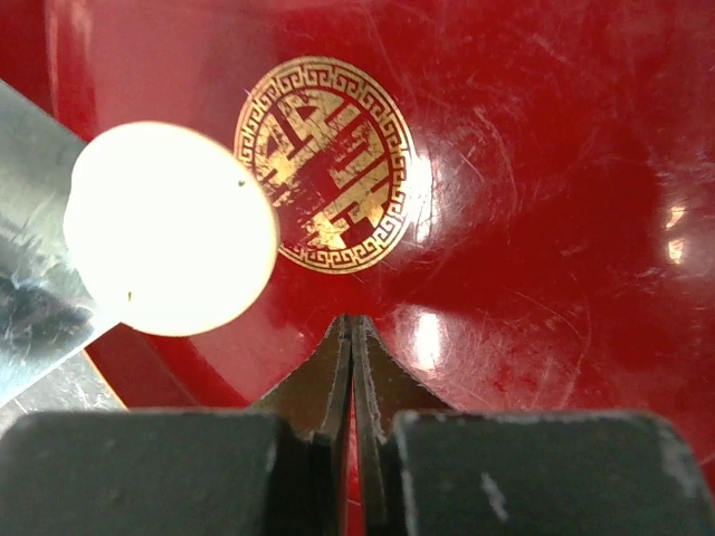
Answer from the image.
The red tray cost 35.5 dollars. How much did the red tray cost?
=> 35.5 dollars
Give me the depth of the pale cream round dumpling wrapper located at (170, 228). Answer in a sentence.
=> The z-distance from the camera to the pale cream round dumpling wrapper located at (170, 228) is 0.114 m.
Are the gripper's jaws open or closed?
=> The jaws are closed, or very nearly so.
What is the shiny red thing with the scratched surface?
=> A red tray or plate
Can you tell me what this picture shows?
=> A dark gripper is over a shiny red tray with a round gold emblem, while a flat white disc rests on a grey metallic sheet at the left.
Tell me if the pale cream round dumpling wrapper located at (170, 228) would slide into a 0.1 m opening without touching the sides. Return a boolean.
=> True
